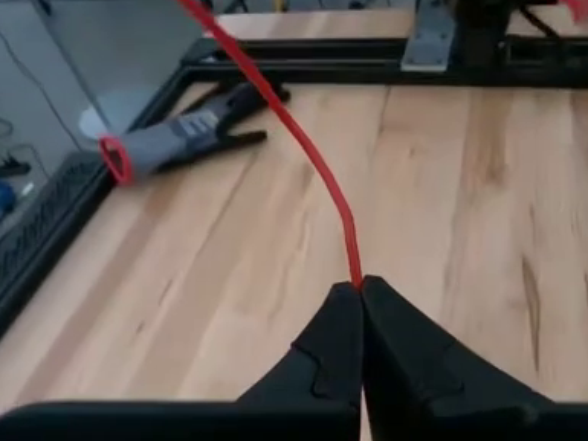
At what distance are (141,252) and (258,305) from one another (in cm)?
14.1

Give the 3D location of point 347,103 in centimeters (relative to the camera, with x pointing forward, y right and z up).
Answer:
(57.4, 6.3, 13.7)

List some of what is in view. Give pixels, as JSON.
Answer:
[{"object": "red cord", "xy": [355, 267]}]

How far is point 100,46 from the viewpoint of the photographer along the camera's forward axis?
8.882 feet

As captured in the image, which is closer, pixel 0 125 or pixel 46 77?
pixel 0 125

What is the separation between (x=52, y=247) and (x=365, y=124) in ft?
1.13

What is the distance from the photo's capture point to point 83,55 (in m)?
2.67

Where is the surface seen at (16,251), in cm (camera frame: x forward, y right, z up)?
(49.6, -27.3, -3.0)

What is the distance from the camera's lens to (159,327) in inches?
16.36

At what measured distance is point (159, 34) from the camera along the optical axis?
267.6cm

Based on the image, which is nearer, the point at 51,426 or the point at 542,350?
the point at 51,426

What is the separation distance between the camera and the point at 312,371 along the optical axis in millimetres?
65

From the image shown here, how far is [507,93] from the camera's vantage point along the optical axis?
1.722 feet

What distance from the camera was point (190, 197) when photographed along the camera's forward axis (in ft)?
1.70

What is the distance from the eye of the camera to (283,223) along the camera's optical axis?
467 millimetres

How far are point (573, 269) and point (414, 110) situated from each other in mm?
244

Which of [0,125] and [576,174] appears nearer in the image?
[576,174]

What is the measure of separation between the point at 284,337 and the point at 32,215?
323mm
